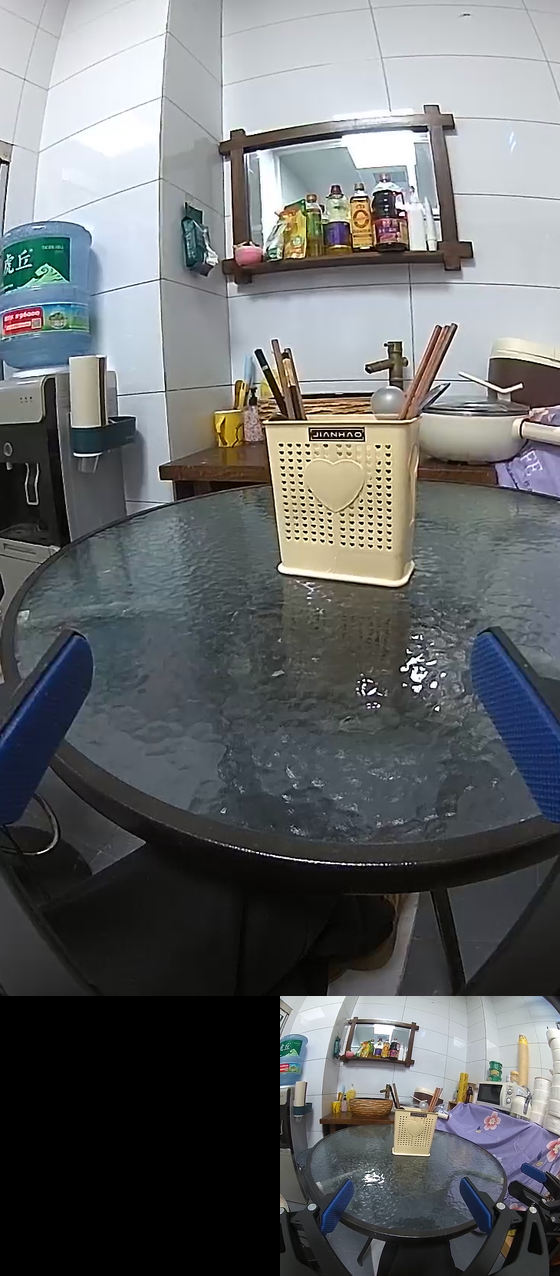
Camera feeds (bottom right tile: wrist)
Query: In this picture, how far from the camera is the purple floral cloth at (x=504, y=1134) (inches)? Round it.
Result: 30in
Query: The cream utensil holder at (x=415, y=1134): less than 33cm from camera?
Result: No
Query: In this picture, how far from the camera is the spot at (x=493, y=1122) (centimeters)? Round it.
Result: 91cm
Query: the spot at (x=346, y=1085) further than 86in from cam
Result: No
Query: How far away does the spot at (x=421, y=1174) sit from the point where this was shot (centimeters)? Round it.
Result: 36cm
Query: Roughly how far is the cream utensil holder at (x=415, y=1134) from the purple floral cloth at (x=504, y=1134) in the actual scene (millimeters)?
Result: 678mm
